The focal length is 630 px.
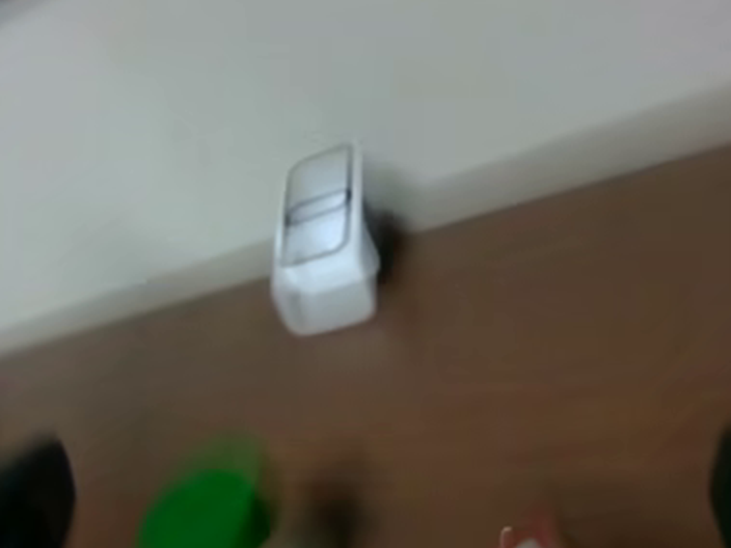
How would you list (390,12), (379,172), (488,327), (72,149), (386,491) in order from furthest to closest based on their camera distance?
(72,149), (379,172), (390,12), (488,327), (386,491)

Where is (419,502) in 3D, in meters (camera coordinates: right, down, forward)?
(0.030, 0.126, 0.348)

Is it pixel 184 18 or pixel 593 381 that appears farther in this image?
pixel 184 18

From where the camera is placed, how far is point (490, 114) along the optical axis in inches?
22.32

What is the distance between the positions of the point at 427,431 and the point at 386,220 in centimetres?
30.1

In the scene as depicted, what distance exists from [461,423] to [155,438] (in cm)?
27.0

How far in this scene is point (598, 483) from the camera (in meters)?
0.310

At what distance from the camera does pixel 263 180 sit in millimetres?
657

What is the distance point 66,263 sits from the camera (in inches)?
30.82

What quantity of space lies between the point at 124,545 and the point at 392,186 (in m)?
0.385

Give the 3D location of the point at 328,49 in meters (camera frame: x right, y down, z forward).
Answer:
(-0.033, -0.205, 0.567)

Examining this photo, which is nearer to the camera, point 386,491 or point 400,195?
point 386,491

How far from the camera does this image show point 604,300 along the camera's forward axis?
42.3 centimetres

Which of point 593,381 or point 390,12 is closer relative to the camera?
point 593,381

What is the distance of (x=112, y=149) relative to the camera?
677 millimetres

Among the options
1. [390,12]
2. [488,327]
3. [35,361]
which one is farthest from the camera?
[35,361]

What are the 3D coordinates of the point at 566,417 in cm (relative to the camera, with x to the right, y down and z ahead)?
(11.4, 8.1, 35.3)

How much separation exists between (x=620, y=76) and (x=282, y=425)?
1.313 ft

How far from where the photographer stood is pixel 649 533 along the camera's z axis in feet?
0.912

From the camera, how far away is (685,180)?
0.499 meters

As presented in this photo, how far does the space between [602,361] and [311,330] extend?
0.259 metres

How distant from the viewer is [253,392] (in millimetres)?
512

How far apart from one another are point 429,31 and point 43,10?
379 mm
